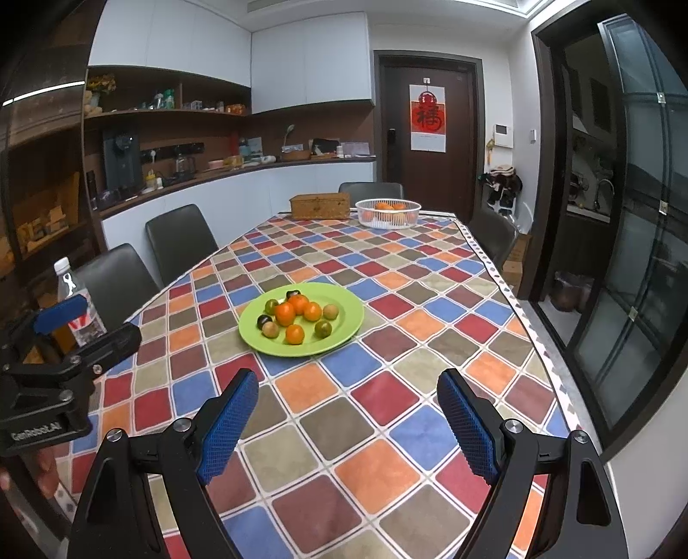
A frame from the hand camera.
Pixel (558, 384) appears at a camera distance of 29 cm.
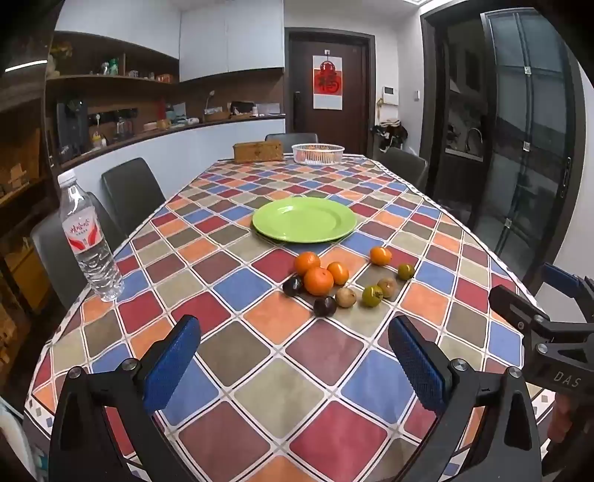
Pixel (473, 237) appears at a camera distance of 43 cm.
